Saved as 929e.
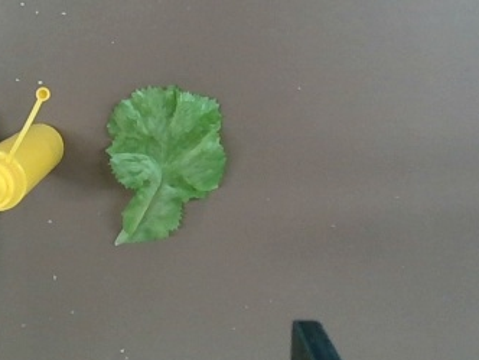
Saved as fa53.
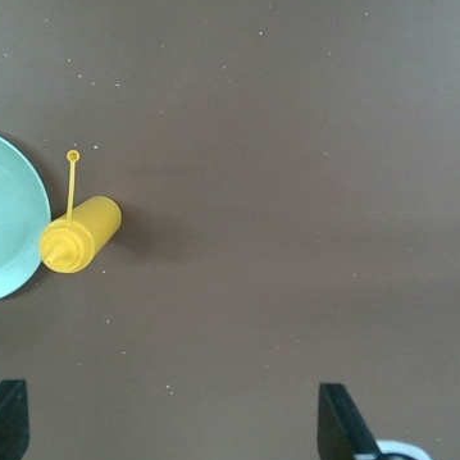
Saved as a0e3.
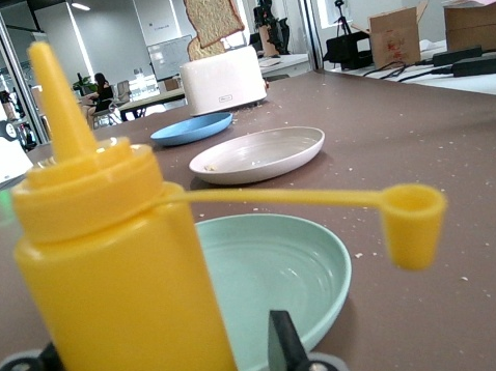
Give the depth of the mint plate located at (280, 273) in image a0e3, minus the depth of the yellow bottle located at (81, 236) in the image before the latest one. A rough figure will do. -12 cm
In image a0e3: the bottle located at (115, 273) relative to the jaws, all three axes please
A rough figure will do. 1 cm to the left, then 5 cm up, then 7 cm back
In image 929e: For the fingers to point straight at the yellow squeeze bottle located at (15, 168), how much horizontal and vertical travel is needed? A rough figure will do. 10 cm to the left, then 0 cm up
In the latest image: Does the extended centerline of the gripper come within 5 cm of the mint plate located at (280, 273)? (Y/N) N
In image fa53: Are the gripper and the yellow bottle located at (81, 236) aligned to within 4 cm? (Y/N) N
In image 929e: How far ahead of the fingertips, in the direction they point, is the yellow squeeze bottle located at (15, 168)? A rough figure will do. 26 cm
